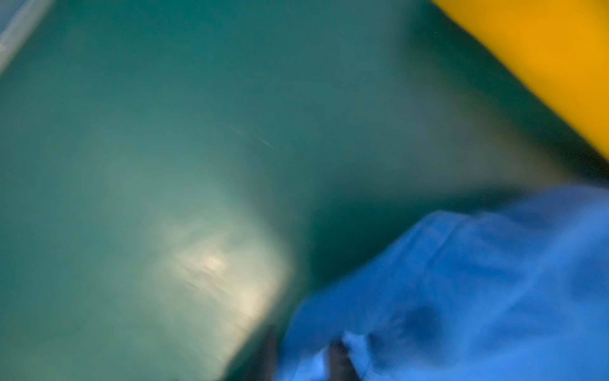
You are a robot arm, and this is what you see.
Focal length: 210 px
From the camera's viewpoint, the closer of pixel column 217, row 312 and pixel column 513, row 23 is pixel column 513, row 23.
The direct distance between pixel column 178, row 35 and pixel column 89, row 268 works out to 143 mm.
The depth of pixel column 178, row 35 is 118 mm.
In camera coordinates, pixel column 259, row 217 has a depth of 133 mm.
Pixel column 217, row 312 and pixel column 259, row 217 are 67 mm apart.
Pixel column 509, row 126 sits 128 mm from the camera.
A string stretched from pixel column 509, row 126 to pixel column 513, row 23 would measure 57 mm.
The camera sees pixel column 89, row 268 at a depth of 135 mm.
